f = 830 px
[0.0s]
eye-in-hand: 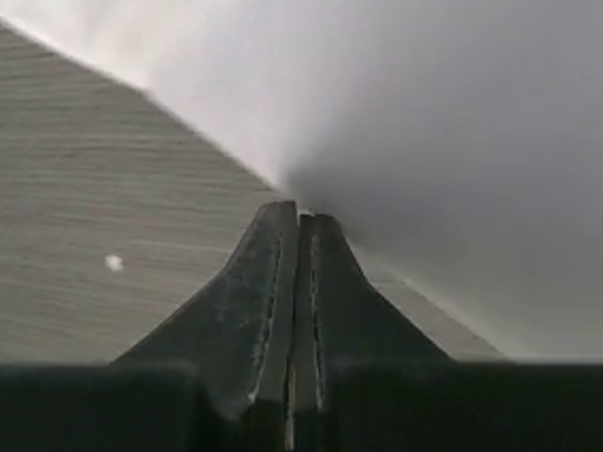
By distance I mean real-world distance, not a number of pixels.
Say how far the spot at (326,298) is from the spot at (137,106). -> 0.095m.
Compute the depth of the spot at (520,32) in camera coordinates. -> 0.130m.
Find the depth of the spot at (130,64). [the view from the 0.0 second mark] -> 0.173m.
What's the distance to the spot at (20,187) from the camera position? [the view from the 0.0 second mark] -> 0.218m.
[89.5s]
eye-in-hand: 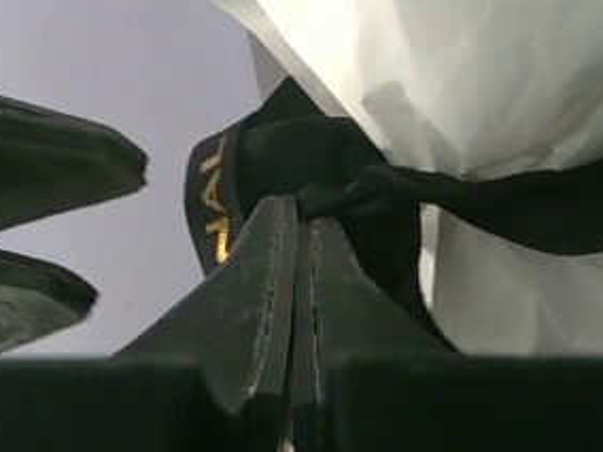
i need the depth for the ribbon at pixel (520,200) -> 0.129m.
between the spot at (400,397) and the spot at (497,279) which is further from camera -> The spot at (497,279).
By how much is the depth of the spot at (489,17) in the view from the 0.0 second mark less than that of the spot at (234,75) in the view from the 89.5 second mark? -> 0.634m.
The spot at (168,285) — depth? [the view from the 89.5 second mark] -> 0.774m.
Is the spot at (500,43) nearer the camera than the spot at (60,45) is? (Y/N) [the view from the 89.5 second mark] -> Y.
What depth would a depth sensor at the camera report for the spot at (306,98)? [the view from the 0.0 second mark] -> 0.157m.
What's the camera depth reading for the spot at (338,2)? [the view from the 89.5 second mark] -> 0.114m.
